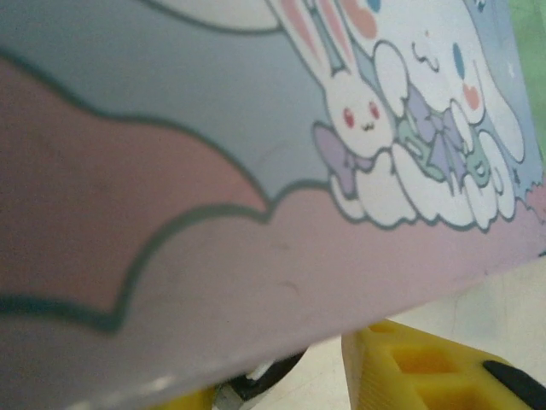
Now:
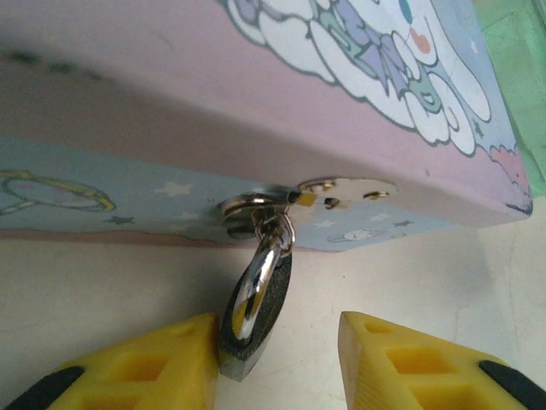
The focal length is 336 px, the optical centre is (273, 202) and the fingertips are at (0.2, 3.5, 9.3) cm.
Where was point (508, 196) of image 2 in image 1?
[540, 244]
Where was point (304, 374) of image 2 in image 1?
[320, 385]
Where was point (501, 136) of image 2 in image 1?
[532, 171]
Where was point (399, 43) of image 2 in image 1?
[456, 112]
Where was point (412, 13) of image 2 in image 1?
[464, 62]
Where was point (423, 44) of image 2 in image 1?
[473, 98]
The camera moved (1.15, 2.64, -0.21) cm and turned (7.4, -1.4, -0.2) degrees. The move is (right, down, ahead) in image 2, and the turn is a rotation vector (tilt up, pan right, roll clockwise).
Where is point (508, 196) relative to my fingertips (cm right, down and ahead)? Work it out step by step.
In image 1: (540, 244)
Lens distortion: small
Corrected for the turn = (540, 244) rotated by (-7.4, 1.4, 0.2) degrees = (561, 291)
Parallax in y = 291 - 196 = 95 px
Pixels from centre = 291 - 202 = 89 px
Depth = (focal length * move down - pixels from centre * move ahead) / parallax = (336 * 2.64 - 89 * (-0.21)) / 95 = (887.04 - (-18.69)) / 95 = 905.73 / 95 = 9.5 cm
Right of the camera = (x - centre x) * depth / focal length = (508 - 273) * 9.5 / 336 = 6.6 cm
Down from the camera = (y - centre y) * depth / focal length = (196 - 202) * 9.5 / 336 = -0.2 cm
Offset = (right, down, depth) - fingertips = (6.6, -0.2, 9.5) - (0.2, 3.5, 9.3) = (6.4, -3.7, 0.2) cm
Would closing now pinch that exact spot? no
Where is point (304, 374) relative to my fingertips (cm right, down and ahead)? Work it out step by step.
In image 1: (320, 385)
Lens distortion: small
Corrected for the turn = (320, 385) rotated by (-7.4, 1.4, 0.2) degrees = (332, 447)
Parallax in y = 447 - 374 = 73 px
Pixels from centre = 447 - 202 = 245 px
Depth = (focal length * move down - pixels from centre * move ahead) / parallax = (336 * 2.64 - 245 * (-0.21)) / 73 = (887.04 - (-51.45)) / 73 = 938.49 / 73 = 12.9 cm
Right of the camera = (x - centre x) * depth / focal length = (304 - 273) * 12.9 / 336 = 1.2 cm
Down from the camera = (y - centre y) * depth / focal length = (374 - 202) * 12.9 / 336 = 6.6 cm
Offset = (right, down, depth) - fingertips = (1.2, 6.6, 12.9) - (0.2, 3.5, 9.3) = (1.0, 3.1, 3.6) cm
Would closing now pinch that exact spot? no
